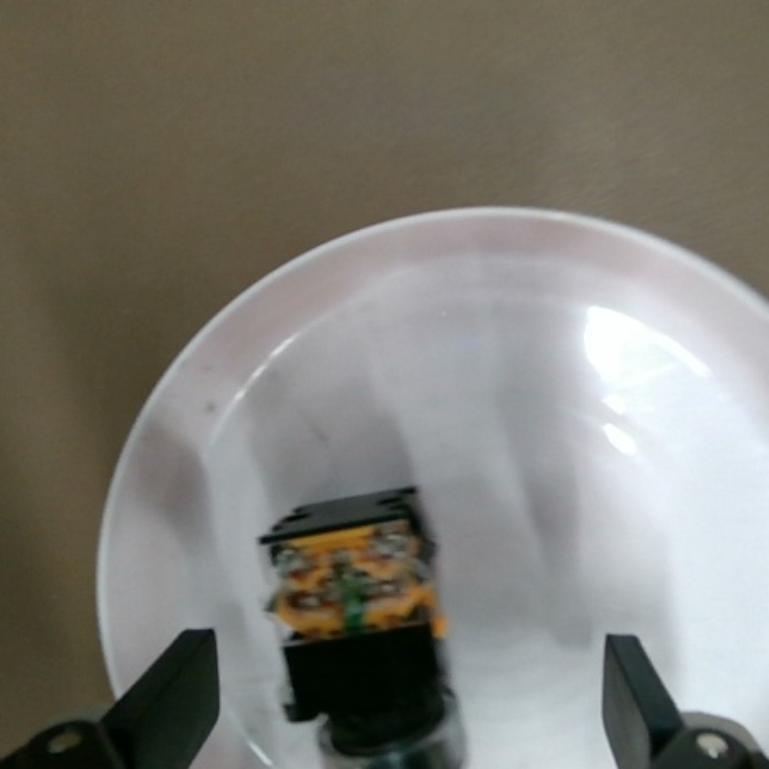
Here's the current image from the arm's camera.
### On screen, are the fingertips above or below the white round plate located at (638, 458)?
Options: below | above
below

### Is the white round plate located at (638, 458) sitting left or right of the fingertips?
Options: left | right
right

